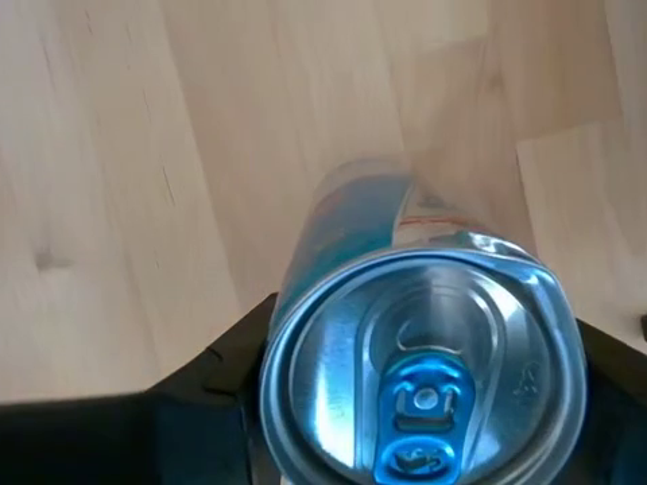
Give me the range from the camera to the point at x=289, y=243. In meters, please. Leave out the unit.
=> 0.200
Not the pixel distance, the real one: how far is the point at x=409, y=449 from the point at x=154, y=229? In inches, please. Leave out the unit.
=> 6.7
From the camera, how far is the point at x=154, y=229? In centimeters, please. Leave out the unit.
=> 20.8
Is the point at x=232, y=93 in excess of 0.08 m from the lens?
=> yes
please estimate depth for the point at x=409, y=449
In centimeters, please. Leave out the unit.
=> 6.9
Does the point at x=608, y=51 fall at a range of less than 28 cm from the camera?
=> yes
